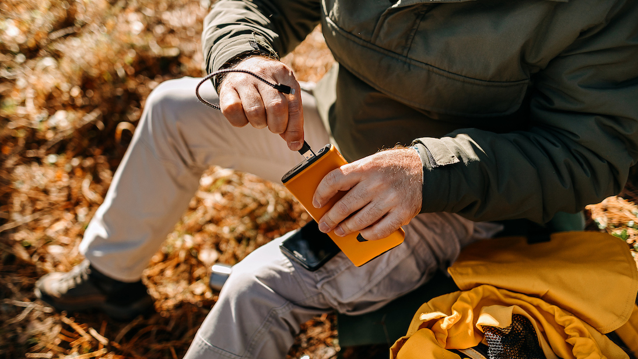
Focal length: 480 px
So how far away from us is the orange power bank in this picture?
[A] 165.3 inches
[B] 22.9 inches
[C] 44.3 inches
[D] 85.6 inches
B
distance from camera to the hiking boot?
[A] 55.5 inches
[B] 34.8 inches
B
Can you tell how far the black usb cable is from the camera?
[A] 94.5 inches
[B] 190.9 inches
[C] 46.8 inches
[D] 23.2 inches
D
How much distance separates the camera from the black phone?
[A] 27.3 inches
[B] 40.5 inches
A
